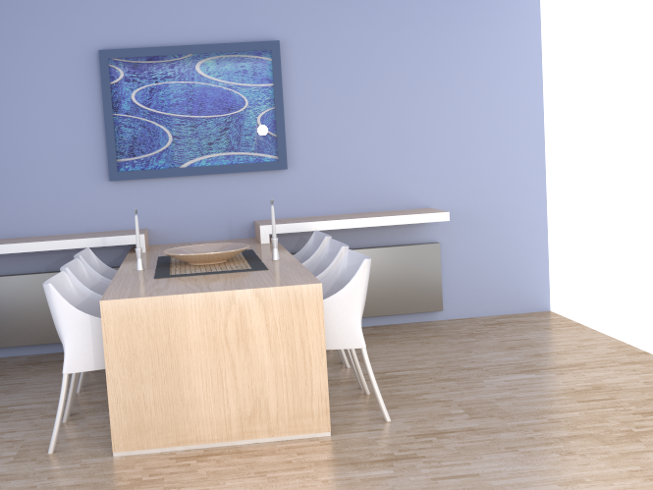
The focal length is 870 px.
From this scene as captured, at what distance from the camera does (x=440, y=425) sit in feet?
13.6

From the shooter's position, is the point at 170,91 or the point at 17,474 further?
the point at 170,91

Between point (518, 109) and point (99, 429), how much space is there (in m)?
3.85

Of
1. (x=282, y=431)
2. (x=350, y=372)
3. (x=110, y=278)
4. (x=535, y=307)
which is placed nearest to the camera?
(x=282, y=431)

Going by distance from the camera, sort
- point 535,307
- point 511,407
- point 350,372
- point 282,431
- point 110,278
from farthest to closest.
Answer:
point 535,307, point 110,278, point 350,372, point 511,407, point 282,431

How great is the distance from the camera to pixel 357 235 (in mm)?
6375

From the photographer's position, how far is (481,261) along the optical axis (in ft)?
21.5

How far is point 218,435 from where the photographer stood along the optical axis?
397 cm

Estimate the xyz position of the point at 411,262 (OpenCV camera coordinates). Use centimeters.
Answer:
(62, 13, 637)

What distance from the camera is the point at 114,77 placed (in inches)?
233

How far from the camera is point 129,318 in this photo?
385cm

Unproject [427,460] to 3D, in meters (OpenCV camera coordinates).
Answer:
(0.42, 0.90, 3.70)

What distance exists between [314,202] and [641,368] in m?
2.48

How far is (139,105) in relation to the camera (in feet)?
19.6

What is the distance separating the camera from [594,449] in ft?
12.3

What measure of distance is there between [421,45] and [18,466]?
159 inches

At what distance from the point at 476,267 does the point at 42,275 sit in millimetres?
3141

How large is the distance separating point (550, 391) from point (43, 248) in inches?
128

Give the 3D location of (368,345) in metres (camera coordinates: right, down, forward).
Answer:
(0.28, 0.67, 5.85)

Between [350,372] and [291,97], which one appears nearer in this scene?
[350,372]

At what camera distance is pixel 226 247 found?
5.12 m

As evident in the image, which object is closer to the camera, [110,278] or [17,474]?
[17,474]

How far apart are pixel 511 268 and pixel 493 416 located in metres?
2.51
